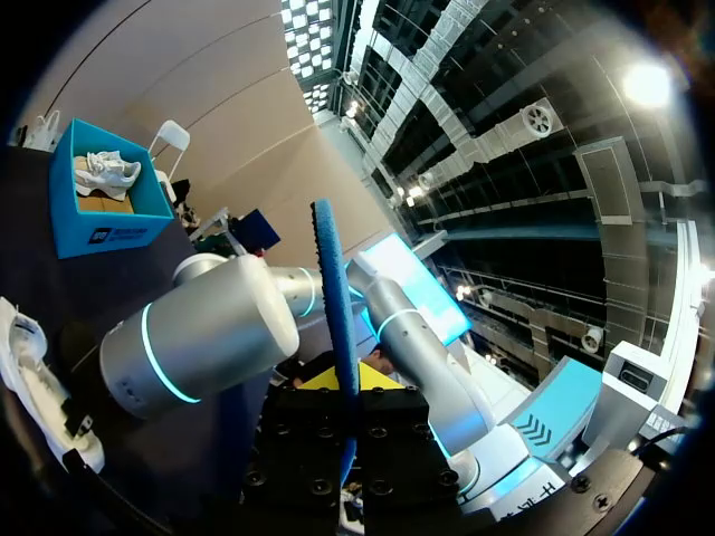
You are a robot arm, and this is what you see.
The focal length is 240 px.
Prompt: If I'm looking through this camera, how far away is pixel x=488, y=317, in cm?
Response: 834 cm.

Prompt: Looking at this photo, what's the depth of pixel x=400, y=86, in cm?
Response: 498 cm.

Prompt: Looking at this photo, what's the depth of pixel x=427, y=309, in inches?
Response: 65 in.

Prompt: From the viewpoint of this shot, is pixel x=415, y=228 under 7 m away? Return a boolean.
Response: False

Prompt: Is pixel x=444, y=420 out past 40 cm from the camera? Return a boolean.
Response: False

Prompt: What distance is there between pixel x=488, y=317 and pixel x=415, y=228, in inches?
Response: 189 in.

